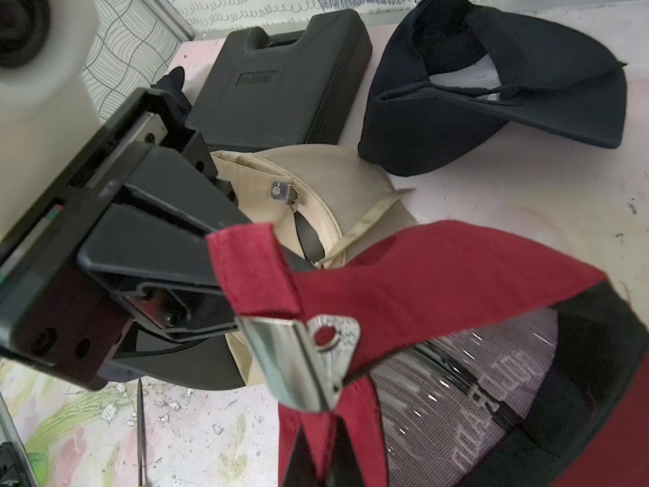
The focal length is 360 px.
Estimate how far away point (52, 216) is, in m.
0.114
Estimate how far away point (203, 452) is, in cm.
37.2
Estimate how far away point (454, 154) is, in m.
0.317
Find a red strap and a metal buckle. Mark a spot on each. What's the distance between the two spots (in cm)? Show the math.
Red strap: pixel (252, 274), depth ≈ 7.2 cm
Metal buckle: pixel (297, 359), depth ≈ 7.4 cm
Difference across the image ≈ 1.8 cm
Depth difference = 7.4 − 7.2 = 0.2 cm
Total distance = √(difference across the image² + depth difference²) = √(1.8² + 0.2²) = 1.8 cm
